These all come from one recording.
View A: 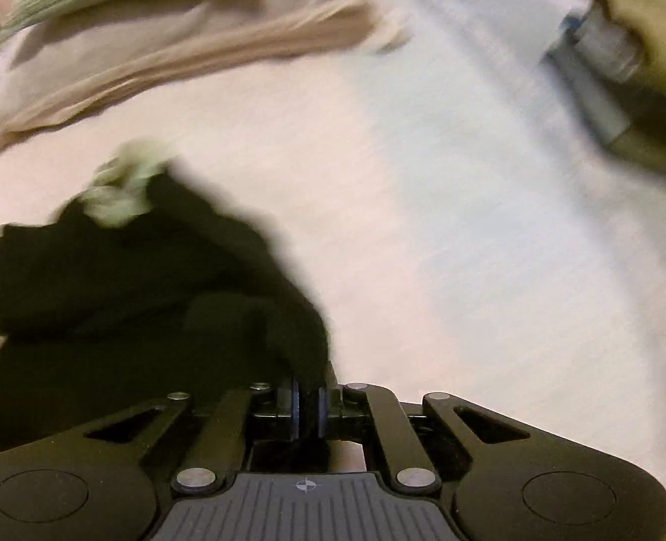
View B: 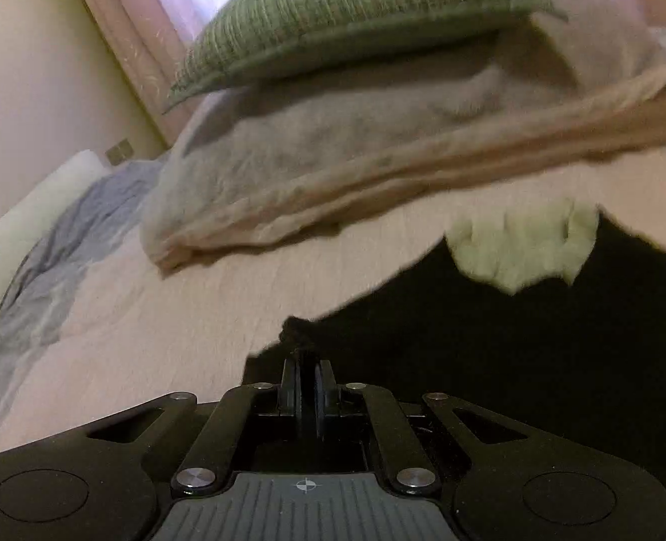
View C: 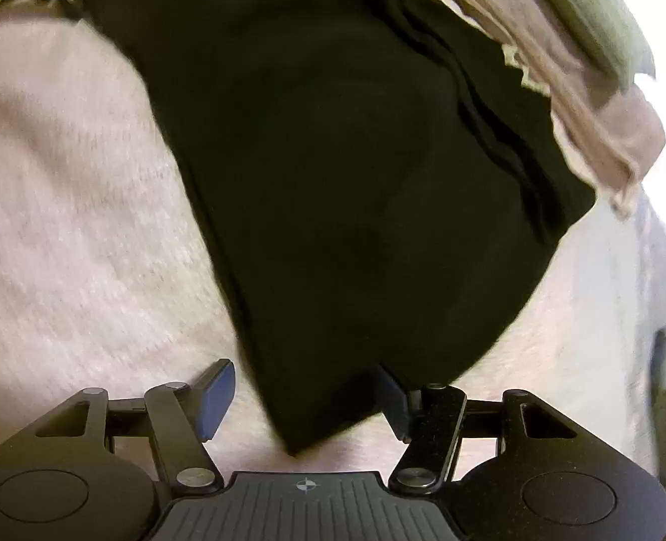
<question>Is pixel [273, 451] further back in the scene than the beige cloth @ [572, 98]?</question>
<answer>No</answer>
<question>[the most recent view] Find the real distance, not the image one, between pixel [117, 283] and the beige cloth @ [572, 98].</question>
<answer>76.4 cm</answer>
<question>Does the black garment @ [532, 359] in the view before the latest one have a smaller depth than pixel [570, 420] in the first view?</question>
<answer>Yes</answer>
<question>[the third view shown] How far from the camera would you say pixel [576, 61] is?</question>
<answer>52.9 cm</answer>
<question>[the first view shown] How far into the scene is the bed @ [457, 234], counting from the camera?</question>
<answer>36.0 cm</answer>
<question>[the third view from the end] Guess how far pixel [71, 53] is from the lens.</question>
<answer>36.3 cm</answer>
